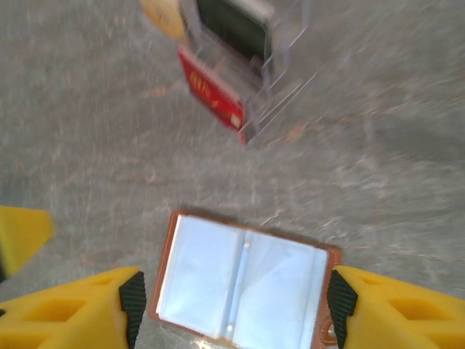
How far to go forward till I'm level with the card holder @ (243, 287)? Round it. Spell it out.
=> eleven centimetres
For a straight-on approach to the card holder @ (243, 287), what lateral and vertical repositioning does the gripper need first? Round it. Spell it out.
=> right: one centimetre and down: twelve centimetres
